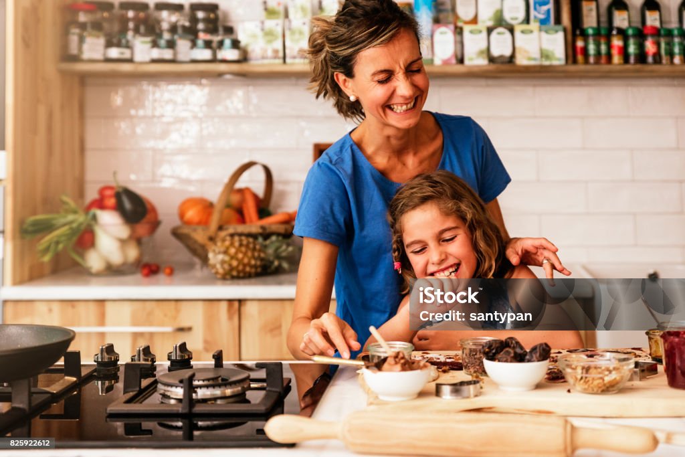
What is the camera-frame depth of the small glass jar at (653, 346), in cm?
133.5
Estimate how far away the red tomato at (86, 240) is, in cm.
282.2
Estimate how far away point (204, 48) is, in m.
2.920
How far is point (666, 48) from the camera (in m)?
2.926
